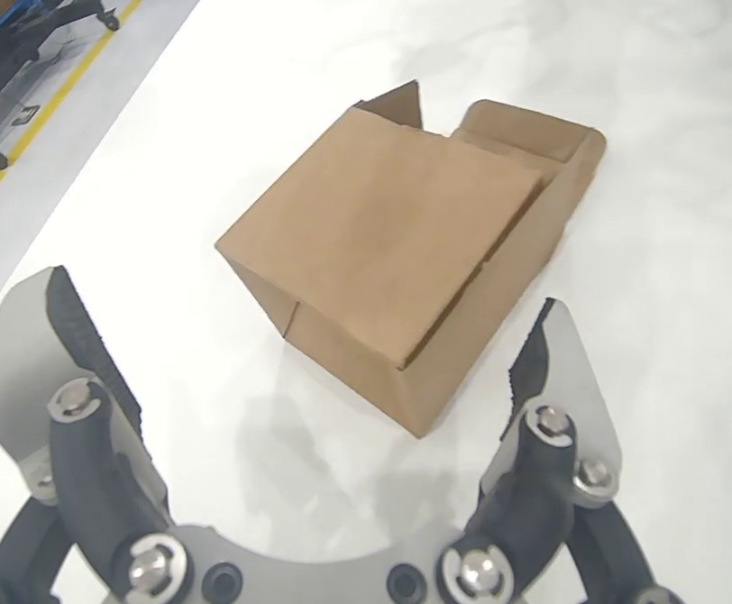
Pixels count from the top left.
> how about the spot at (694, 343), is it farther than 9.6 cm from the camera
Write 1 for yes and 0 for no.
1
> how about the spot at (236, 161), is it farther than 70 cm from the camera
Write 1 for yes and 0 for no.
0
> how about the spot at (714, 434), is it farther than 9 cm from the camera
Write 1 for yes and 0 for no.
1
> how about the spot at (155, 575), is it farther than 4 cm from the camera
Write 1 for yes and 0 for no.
1
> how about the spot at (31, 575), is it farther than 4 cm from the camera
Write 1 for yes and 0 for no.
1
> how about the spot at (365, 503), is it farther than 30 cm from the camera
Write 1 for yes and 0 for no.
0
